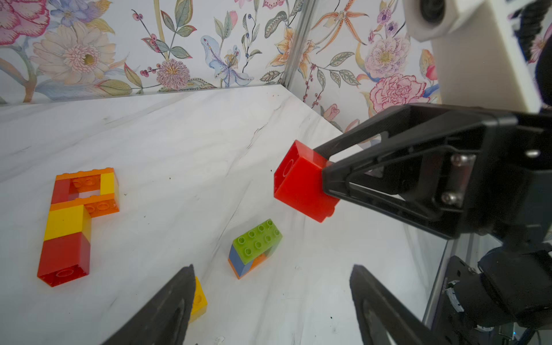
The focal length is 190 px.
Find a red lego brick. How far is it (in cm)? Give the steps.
Pixel: (297, 175)
Opposite edges: (279, 164), (337, 201)
Span in the image = sqrt((337 - 279)^2 + (201 - 164)^2) = 69 px
Actual span: about 4.2 cm
Distance = focal length * actual span / span in the image = 190 * 4.2 / 69 = 11.6 cm
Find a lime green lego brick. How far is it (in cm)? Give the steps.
Pixel: (263, 236)
Opposite edges: (237, 253), (277, 228)
Span in the image = sqrt((277 - 237)^2 + (253 - 228)^2) = 47 px
Actual span: about 6.1 cm
Distance = focal length * actual span / span in the image = 190 * 6.1 / 47 = 24.7 cm
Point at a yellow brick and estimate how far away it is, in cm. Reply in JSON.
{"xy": [70, 220], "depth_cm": 23.6}
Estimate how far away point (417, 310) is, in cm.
31.8
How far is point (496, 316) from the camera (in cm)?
28.0
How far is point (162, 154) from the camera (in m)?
0.386
